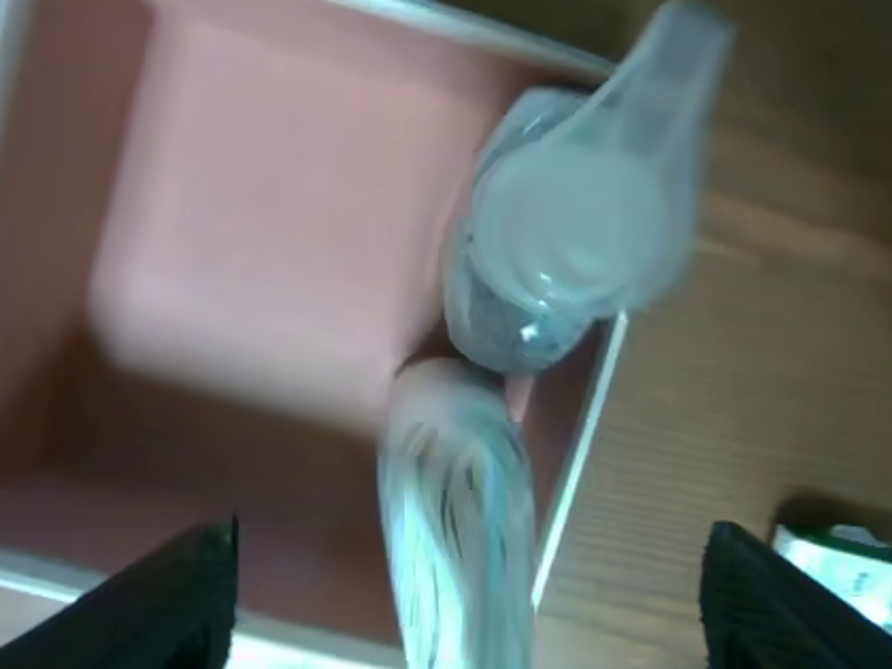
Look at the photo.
the container located at <233, 107> up/down from approach axis (gripper frame) ... 0.036 m up.
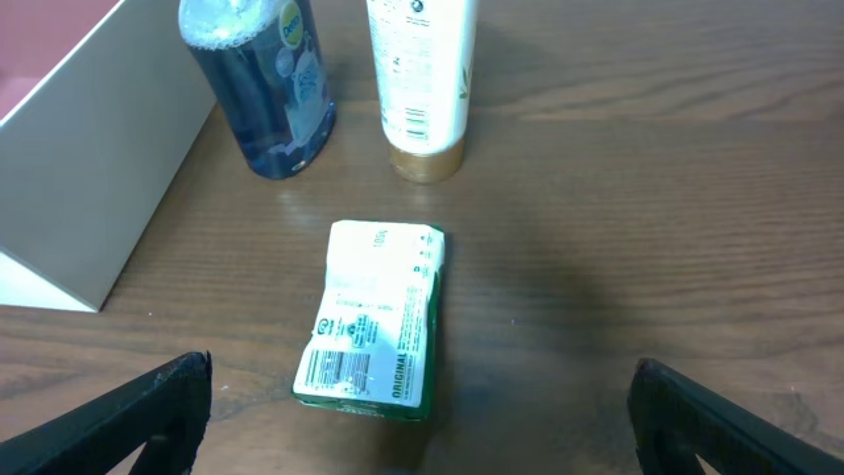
the tube located at <420, 28> up/down from approach axis (gripper frame) ... 0.076 m up.
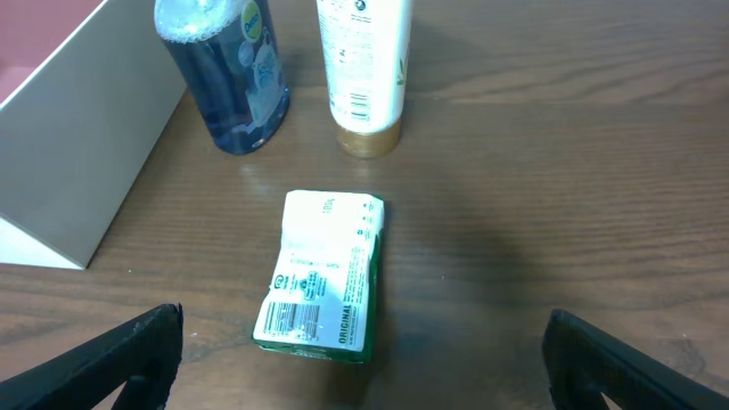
the tube located at <362, 24> up/down from approach axis (gripper frame) ... 0.076 m up.
